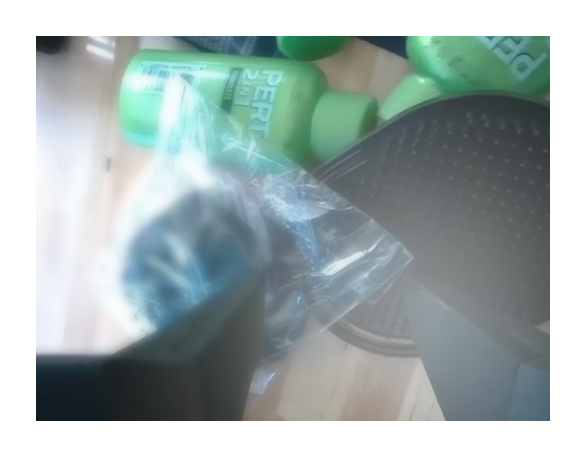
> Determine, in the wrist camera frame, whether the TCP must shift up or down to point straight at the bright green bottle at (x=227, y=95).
It's up.
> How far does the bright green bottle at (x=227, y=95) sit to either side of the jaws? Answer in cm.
Roughly 3.7 cm to the left for the bright green bottle at (x=227, y=95).
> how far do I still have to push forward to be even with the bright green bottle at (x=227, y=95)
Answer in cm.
3.1 cm in the pointing direction.
